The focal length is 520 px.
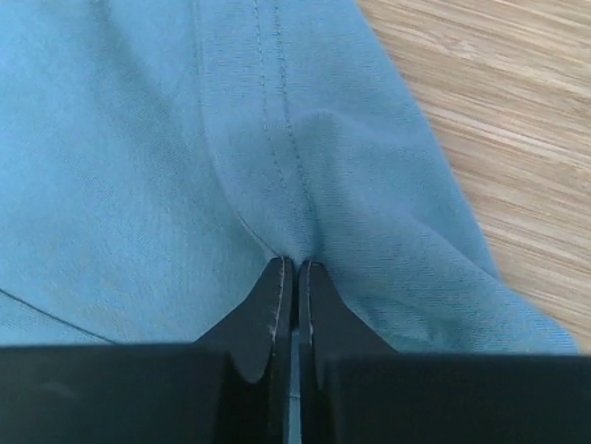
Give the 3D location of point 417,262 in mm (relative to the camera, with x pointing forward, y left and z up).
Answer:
(140, -33, -11)

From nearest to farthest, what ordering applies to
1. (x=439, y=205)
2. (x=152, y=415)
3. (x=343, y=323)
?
(x=152, y=415), (x=343, y=323), (x=439, y=205)

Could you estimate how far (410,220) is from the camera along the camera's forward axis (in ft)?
0.466

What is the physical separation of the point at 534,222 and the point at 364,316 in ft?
0.191

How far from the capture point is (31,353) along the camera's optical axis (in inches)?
1.42

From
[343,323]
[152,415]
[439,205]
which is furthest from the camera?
[439,205]

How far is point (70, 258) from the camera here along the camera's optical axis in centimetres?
15.6

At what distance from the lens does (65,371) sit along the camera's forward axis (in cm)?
3.5

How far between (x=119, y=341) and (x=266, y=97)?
0.084 meters

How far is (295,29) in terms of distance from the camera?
0.515ft

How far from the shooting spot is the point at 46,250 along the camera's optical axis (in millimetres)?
156

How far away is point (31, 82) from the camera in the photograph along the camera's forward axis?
0.521ft

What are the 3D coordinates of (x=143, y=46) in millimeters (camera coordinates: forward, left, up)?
(161, 47, 55)

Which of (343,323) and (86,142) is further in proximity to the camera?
(86,142)

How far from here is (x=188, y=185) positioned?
0.512 feet

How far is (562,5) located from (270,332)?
0.462ft

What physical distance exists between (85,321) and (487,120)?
13.5 cm

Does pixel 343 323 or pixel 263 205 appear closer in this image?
pixel 343 323

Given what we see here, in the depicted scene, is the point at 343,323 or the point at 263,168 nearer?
the point at 343,323

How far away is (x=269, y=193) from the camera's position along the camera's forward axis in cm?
15.1

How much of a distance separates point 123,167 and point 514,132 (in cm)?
11.9

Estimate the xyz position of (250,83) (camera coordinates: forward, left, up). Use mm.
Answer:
(156, 14, 42)

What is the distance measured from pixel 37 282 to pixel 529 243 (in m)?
0.146
